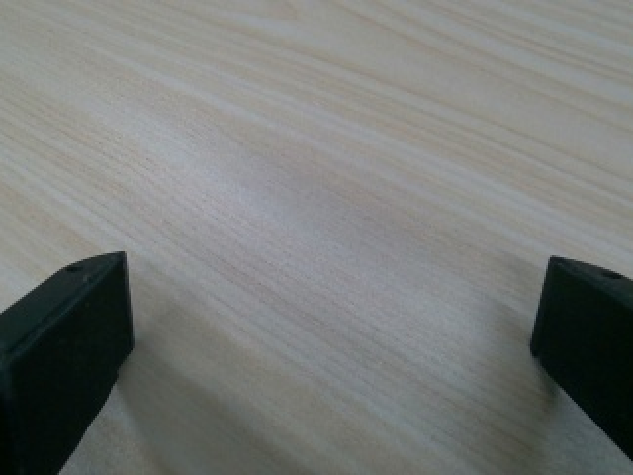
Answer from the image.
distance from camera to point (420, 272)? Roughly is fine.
111 millimeters
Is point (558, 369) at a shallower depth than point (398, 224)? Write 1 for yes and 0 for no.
1
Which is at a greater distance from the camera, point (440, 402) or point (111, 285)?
point (440, 402)
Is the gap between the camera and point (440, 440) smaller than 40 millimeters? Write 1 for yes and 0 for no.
0
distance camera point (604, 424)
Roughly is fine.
74 millimeters
